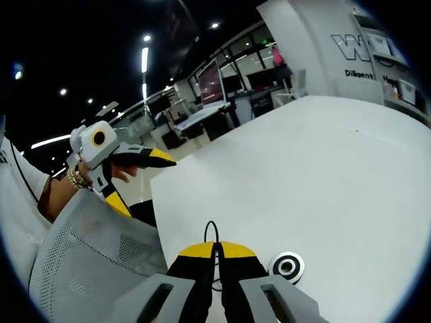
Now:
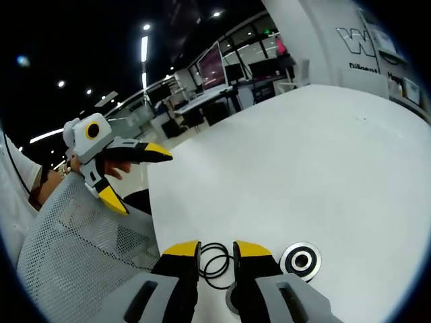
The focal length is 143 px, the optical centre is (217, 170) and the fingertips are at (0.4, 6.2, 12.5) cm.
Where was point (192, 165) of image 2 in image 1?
[193, 180]
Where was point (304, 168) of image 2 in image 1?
[296, 183]
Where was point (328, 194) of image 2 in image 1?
[316, 208]
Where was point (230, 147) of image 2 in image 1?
[229, 164]
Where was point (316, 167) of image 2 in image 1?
[307, 182]
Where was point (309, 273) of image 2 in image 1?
[293, 277]
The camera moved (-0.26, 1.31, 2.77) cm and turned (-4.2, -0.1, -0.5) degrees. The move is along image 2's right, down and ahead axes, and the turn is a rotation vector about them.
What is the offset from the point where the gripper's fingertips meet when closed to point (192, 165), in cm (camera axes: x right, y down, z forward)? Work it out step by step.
In image 1: (193, 180)
Lens distortion: small
Without the rotation = (193, 180) rotated by (4.2, 0.1, 0.5) degrees = (193, 169)
Disparity in y = 169 - 165 = 4 px, too small to triangulate
Estimated depth ~ 35.2 cm
Right of the camera ~ -6.2 cm
Down from the camera ~ -1.4 cm
From the fingertips = (right, down, depth) - fingertips = (-6.2, -1.4, 35.2) - (0.4, 6.2, 12.5) = (-6.6, -7.6, 22.7) cm
Would the fingertips close on that exact spot? no
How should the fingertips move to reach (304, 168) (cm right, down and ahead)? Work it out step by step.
In image 1: (296, 183)
Lens distortion: too large to triangulate
Estimated depth ~ 20.5 cm
Right of the camera ~ 14.5 cm
Down from the camera ~ -0.4 cm
From the fingertips = (right, down, depth) - fingertips = (14.5, -0.4, 20.5) - (0.4, 6.2, 12.5) = (14.1, -6.6, 8.0) cm
Would the fingertips close on that exact spot? no
